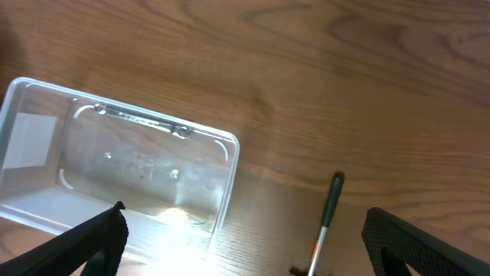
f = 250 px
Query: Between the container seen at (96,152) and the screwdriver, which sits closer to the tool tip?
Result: the screwdriver
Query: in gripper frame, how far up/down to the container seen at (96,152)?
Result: 12.7 cm down
